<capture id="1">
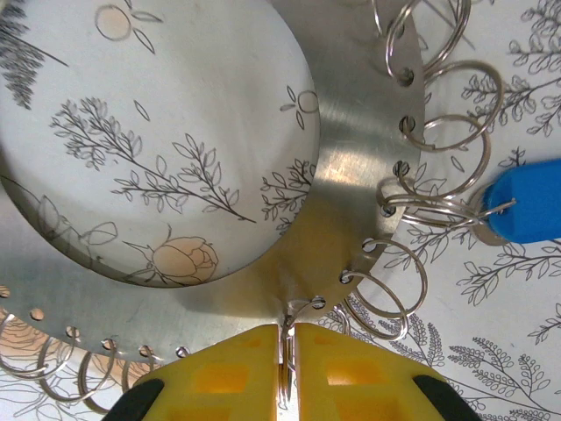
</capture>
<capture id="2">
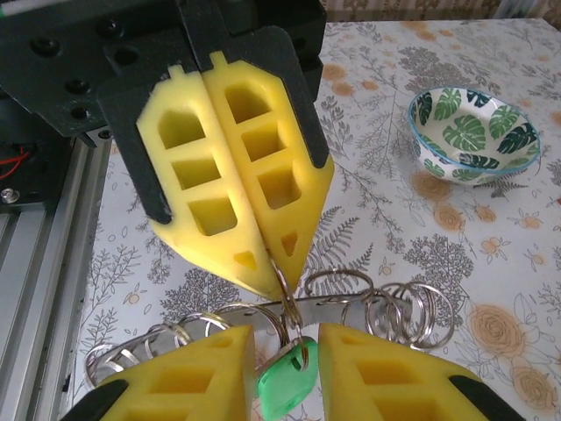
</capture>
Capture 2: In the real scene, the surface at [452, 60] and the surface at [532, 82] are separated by 11.2 cm, point to point.
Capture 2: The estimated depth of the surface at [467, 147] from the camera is 36.8 cm.
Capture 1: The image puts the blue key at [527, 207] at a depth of 9.3 cm.
